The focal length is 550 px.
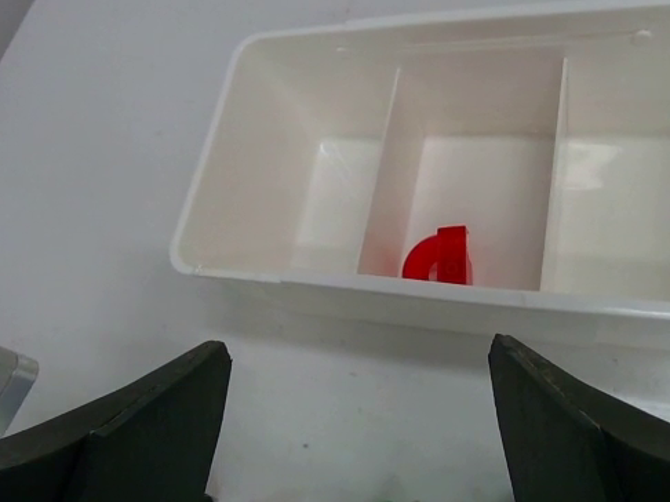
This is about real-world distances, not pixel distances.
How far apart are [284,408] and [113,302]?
16.2 centimetres

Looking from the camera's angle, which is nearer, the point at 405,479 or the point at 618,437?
the point at 618,437

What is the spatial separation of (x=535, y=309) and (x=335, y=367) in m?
0.15

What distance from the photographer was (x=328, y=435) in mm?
304

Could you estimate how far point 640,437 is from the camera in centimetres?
7.3

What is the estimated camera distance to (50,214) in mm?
463

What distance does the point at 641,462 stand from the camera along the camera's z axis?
0.200ft

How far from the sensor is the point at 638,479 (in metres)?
0.06

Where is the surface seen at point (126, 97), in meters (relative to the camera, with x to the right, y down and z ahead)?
(-0.177, -0.130, 0.483)

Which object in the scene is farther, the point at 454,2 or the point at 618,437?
the point at 454,2

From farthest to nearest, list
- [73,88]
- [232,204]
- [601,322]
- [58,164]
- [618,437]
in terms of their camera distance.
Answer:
[73,88] → [58,164] → [232,204] → [601,322] → [618,437]

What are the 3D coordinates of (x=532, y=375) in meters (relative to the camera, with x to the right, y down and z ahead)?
(0.040, 0.025, 0.107)

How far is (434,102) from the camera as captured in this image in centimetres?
31.6

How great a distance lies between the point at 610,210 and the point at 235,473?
26.1cm

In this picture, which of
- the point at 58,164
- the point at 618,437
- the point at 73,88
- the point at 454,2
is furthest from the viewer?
the point at 73,88

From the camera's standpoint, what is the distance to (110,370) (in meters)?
0.38

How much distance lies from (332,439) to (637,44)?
25.1cm

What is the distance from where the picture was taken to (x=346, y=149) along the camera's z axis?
37.2 centimetres

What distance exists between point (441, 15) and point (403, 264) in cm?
13.3

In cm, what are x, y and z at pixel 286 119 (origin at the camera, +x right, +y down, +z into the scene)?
(-3.0, -8.2, 34.7)

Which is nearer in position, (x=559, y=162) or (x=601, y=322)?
(x=601, y=322)

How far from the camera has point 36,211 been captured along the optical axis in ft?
1.54

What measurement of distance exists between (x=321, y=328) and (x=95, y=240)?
21.0 cm
